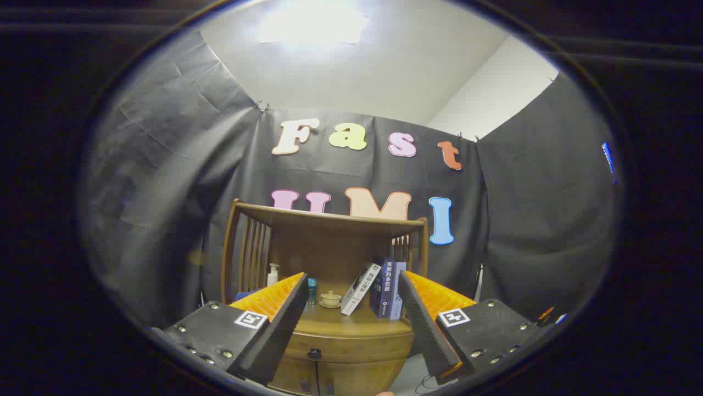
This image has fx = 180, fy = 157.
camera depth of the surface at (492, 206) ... 98.9 cm
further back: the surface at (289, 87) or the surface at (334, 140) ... the surface at (289, 87)
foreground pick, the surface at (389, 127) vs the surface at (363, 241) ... the surface at (363, 241)
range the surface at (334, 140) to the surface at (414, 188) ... 57.0 cm
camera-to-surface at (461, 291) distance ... 84.9 cm
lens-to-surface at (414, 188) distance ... 97.2 cm
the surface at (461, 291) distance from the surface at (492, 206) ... 68.6 cm
